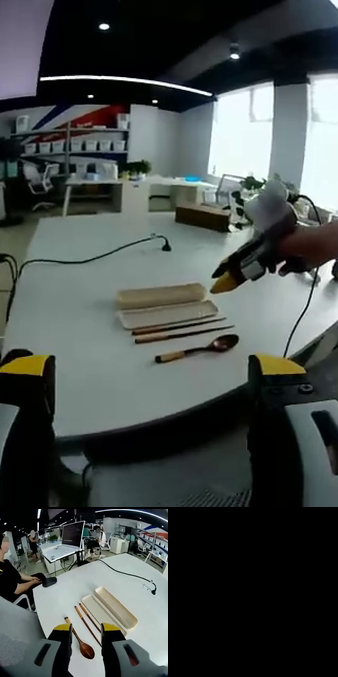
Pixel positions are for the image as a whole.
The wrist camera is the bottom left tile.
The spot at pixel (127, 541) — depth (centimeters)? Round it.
271
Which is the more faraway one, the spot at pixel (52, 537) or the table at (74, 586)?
spot at pixel (52, 537)
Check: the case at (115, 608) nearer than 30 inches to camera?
Yes
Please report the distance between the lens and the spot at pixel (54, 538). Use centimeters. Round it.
218
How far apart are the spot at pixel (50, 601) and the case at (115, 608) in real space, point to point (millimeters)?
308
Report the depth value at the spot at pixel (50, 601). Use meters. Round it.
0.34
